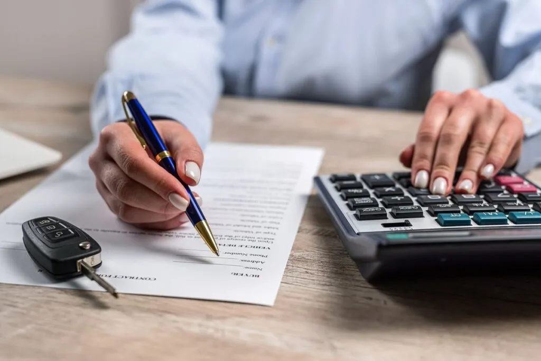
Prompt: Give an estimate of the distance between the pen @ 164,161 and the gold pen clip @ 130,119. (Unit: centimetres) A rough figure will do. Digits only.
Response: 5

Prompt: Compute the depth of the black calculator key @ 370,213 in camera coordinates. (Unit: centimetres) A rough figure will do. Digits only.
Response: 56

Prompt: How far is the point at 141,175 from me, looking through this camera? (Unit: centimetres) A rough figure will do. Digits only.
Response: 58

